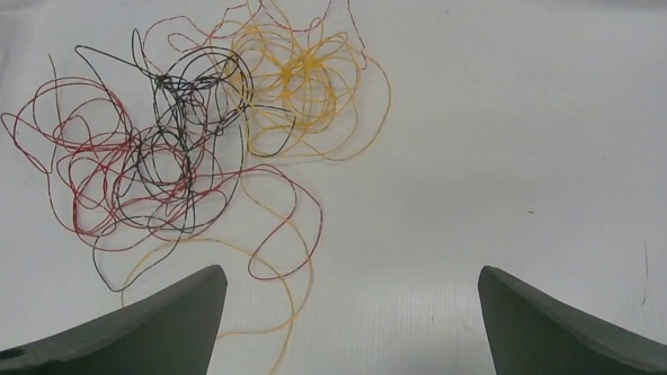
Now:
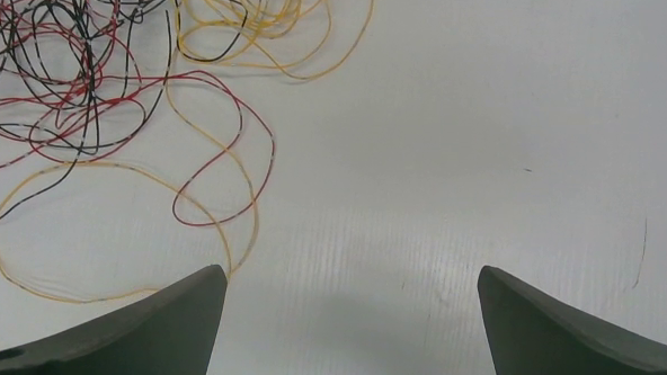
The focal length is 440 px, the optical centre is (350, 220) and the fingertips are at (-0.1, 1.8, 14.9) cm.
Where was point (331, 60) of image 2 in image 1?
[361, 143]
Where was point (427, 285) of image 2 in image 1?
[453, 316]
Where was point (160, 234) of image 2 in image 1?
[240, 289]
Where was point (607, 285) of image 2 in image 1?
[617, 305]
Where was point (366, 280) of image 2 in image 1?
[402, 315]
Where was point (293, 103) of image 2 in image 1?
[334, 179]
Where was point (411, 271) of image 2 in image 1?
[439, 305]
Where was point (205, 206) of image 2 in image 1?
[272, 265]
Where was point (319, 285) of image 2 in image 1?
[364, 321]
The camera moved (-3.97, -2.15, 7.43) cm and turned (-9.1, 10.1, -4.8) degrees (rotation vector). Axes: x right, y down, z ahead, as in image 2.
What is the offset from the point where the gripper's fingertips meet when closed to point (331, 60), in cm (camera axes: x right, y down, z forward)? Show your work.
Match in image 1: (361, 143)
Lens distortion: small
Corrected for the turn = (361, 143) rotated by (9.1, -10.1, 4.8) degrees = (292, 65)
Shift in x = 292 - 331 = -39 px
Pixels from centre = 292 - 350 = -58 px
Depth = (focal length × move right - pixels from centre × move ahead) / shift = (440 × (-3.97) - (-58) × 7.43) / (-39) = (-1746.8 - (-430.94)) / (-39) = -1315.86 / (-39) = 33.7 cm
Right of the camera = (x - centre x) × depth / focal length = (331 - 350) × 33.7 / 440 = -1.5 cm
Down from the camera = (y - centre y) × depth / focal length = (60 - 220) × 33.7 / 440 = -12.3 cm
Offset = (right, down, depth) - fingertips = (-1.5, -12.3, 33.7) - (-0.1, 1.8, 14.9) = (-1.4, -14.1, 18.8) cm
If I closed now, would that point be between the fingertips? no
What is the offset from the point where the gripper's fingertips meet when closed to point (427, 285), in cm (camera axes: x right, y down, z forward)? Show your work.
Match in image 1: (453, 316)
Lens distortion: small
Corrected for the turn = (453, 316) rotated by (9.1, -10.1, 4.8) degrees = (367, 248)
Shift in x = 367 - 427 = -60 px
Pixels from centre = 367 - 350 = 17 px
Depth = (focal length × move right - pixels from centre × move ahead) / shift = (440 × (-3.97) - 17 × 7.43) / (-60) = (-1746.8 - 126.31) / (-60) = -1873.11 / (-60) = 31.2 cm
Right of the camera = (x - centre x) × depth / focal length = (427 - 350) × 31.2 / 440 = 5.5 cm
Down from the camera = (y - centre y) × depth / focal length = (285 - 220) × 31.2 / 440 = 4.6 cm
Offset = (right, down, depth) - fingertips = (5.5, 4.6, 31.2) - (-0.1, 1.8, 14.9) = (5.6, 2.8, 16.3) cm
If I closed now, would that point be between the fingertips? no
